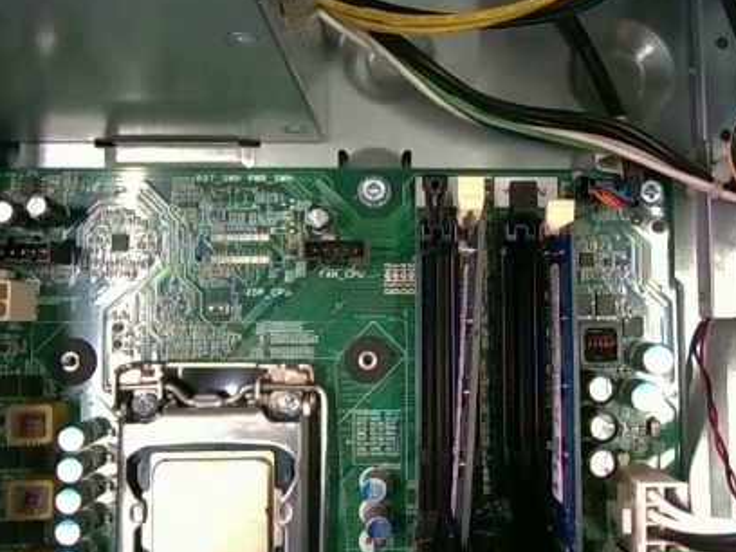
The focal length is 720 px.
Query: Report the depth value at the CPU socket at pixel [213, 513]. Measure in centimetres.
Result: 17.9
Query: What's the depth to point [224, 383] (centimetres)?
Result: 18.4
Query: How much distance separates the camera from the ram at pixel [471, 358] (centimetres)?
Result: 16.9
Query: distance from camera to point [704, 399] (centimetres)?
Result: 18.9
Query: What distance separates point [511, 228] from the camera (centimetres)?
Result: 17.4
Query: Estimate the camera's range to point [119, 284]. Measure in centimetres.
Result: 18.9
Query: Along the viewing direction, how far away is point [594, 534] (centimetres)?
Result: 17.1
